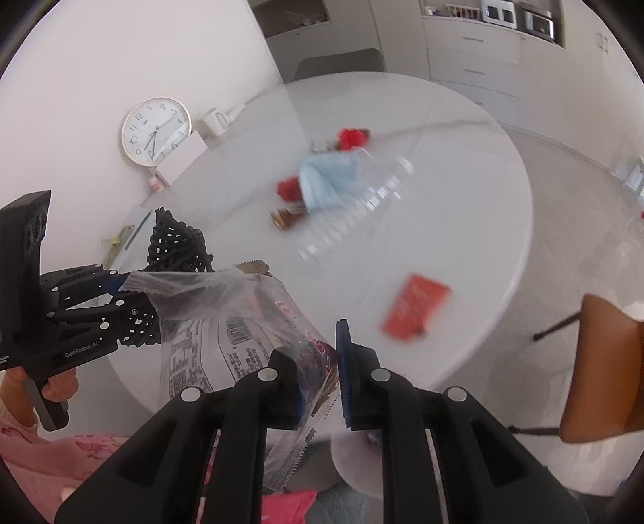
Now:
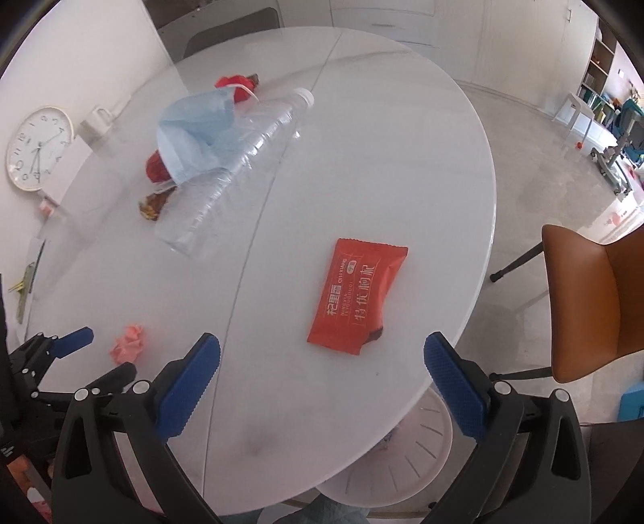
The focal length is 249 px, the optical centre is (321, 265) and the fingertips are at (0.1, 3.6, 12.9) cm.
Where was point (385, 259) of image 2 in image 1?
[436, 291]
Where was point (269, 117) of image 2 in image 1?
[380, 181]
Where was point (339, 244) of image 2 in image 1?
[410, 275]
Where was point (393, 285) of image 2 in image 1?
[438, 309]
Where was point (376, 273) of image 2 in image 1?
[430, 299]
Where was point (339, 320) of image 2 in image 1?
[402, 321]
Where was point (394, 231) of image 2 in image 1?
[446, 274]
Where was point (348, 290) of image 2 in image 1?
[411, 305]
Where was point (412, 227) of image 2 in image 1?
[458, 273]
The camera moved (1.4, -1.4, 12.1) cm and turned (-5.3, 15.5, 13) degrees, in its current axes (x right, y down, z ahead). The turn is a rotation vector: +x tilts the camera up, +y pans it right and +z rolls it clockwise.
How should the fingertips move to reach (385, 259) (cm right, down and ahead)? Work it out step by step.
Match in image 1: (436, 291)
Lens distortion: too large to triangulate
Depth by eye ≈ 16.6 cm
Right of the camera = (x − centre x) × depth / focal length = (385 − 321) × 16.6 / 249 = 4.3 cm
Down from the camera = (y − centre y) × depth / focal length = (259 − 265) × 16.6 / 249 = -0.4 cm
From the fingertips = (right, down, depth) − fingertips = (4.3, -0.4, 16.6) − (0.1, 3.6, 12.9) = (4.2, -4.0, 3.7) cm
Would the fingertips close on that exact spot? no
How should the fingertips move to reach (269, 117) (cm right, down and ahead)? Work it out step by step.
Match in image 1: (380, 181)
Lens distortion: too large to triangulate
Depth by eye ≈ 20.1 cm
Right of the camera ≈ -4.9 cm
Down from the camera ≈ -13.9 cm
From the fingertips = (right, down, depth) − fingertips = (-4.9, -13.9, 20.1) − (0.1, 3.6, 12.9) = (-5.0, -17.5, 7.2) cm
Would the fingertips close on that exact spot? no
